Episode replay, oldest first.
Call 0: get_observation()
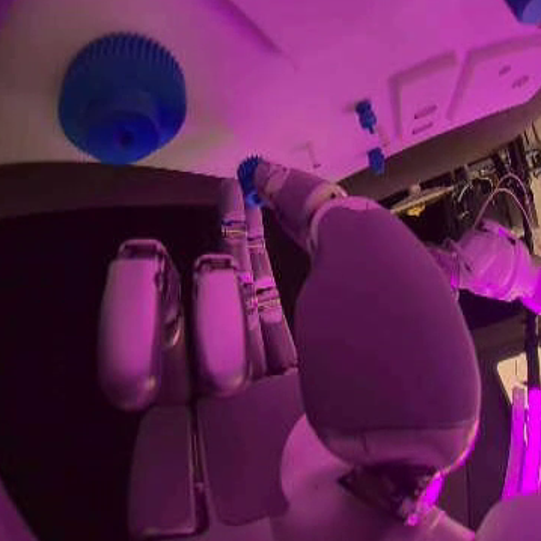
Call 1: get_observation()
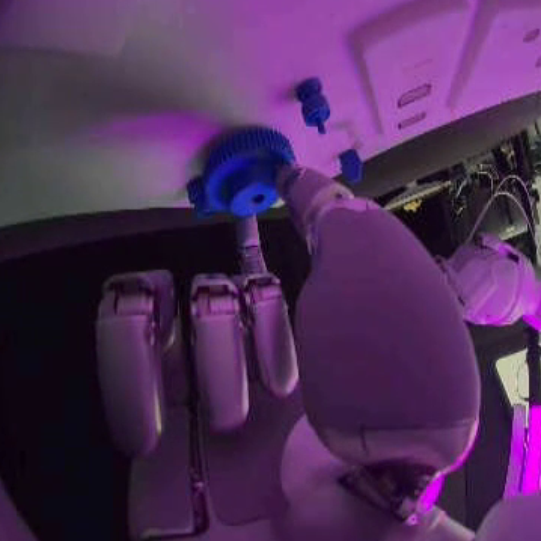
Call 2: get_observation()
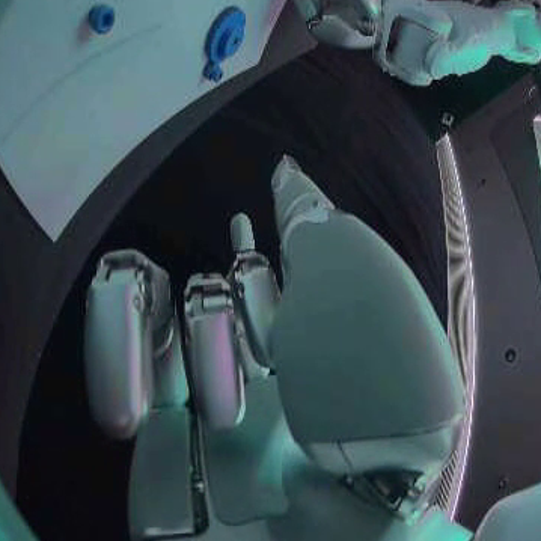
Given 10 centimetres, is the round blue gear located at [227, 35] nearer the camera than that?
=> no
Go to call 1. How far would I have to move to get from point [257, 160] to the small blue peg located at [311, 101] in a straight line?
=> 4.0 centimetres
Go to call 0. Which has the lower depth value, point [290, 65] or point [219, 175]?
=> point [290, 65]
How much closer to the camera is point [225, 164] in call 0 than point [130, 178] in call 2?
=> 5.9 centimetres
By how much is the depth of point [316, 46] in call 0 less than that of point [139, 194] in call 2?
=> 19.5 centimetres
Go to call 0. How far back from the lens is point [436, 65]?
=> 7.8 centimetres
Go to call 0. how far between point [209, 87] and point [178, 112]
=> 2.2 centimetres
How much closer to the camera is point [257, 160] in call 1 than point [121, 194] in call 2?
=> 11.7 centimetres
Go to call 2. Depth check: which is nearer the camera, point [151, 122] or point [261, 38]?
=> point [151, 122]
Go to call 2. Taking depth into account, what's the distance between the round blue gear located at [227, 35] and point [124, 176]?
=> 18.1 centimetres
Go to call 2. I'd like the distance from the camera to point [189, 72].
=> 18.6 centimetres
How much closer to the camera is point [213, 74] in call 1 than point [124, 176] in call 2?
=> 14.9 centimetres
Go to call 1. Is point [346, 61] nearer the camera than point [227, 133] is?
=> yes
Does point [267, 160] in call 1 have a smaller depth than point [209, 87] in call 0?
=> no
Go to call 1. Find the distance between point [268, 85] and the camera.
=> 7.5 centimetres
